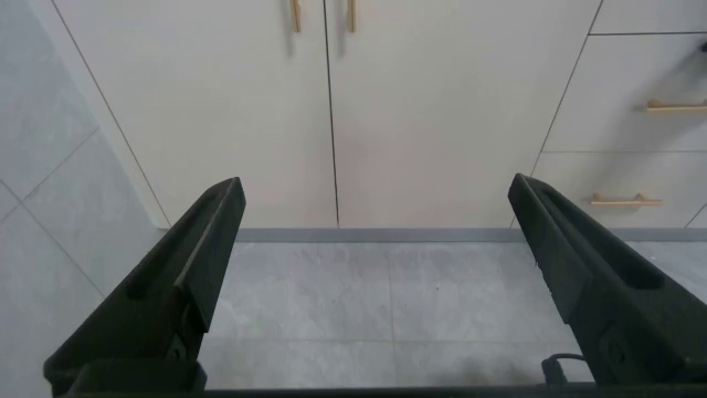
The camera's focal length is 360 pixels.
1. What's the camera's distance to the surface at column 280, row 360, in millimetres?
Measured from the camera, the surface at column 280, row 360 is 771 millimetres away.
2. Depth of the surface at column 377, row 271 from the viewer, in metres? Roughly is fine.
From where the picture was taken, the surface at column 377, row 271 is about 0.94 metres away.
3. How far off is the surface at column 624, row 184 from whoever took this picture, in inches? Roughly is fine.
The distance from the camera to the surface at column 624, row 184 is 32 inches.
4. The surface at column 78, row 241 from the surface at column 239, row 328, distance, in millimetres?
As the crow flies, the surface at column 78, row 241 to the surface at column 239, row 328 is 371 millimetres.
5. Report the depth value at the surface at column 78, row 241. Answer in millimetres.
Seen from the camera, the surface at column 78, row 241 lies at a depth of 631 millimetres.
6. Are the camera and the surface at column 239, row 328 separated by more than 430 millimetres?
Yes.
